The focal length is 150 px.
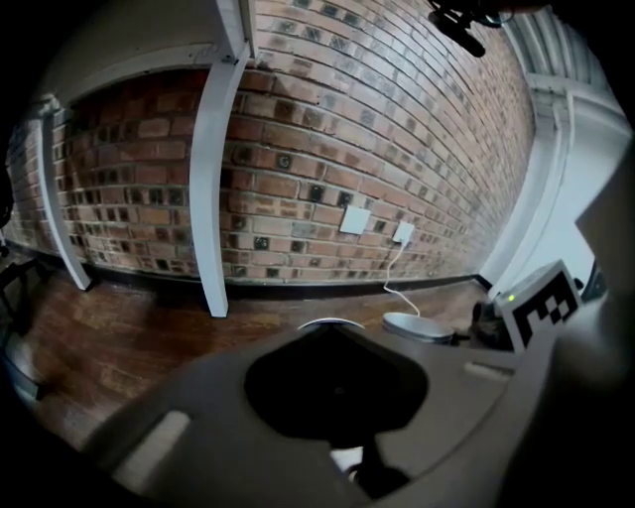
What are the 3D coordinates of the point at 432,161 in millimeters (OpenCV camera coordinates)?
(395, -325, 411)

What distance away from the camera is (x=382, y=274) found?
65.7 centimetres

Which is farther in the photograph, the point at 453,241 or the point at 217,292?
the point at 453,241

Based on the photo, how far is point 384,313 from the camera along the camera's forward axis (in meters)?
0.626

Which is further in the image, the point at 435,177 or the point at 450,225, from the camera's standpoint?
the point at 450,225

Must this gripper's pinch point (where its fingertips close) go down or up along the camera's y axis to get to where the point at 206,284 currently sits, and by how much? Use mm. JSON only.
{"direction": "down", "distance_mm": 32}

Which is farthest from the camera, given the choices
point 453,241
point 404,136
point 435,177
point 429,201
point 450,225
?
point 453,241

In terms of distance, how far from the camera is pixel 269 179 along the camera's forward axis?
330 mm

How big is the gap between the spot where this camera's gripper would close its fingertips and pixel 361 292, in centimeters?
59.5

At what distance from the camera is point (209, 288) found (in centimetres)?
34.0

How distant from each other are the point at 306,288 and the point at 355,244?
0.798 feet

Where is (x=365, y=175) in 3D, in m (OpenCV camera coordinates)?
(0.126, -0.220, 0.389)

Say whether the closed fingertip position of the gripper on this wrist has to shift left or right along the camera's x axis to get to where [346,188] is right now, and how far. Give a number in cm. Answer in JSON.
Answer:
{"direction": "right", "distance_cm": 6.3}

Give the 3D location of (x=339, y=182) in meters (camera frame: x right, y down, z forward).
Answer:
(0.050, -0.190, 0.381)

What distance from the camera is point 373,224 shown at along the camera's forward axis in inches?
19.31

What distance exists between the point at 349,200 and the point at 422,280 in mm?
753

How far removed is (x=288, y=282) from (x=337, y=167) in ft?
1.323

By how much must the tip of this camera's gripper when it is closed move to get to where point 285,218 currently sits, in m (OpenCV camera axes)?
(-0.107, -0.145, 0.286)

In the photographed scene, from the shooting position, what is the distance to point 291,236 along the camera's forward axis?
16.96 inches

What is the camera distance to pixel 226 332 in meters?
0.379

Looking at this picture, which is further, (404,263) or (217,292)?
(404,263)

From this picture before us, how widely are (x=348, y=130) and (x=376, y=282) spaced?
609 millimetres

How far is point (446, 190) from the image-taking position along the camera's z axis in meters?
0.499

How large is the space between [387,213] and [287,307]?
489mm

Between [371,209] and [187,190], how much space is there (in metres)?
0.522

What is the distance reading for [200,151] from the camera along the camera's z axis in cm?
18.9

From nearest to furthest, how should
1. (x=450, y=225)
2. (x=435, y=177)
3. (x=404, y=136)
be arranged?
(x=404, y=136) < (x=435, y=177) < (x=450, y=225)
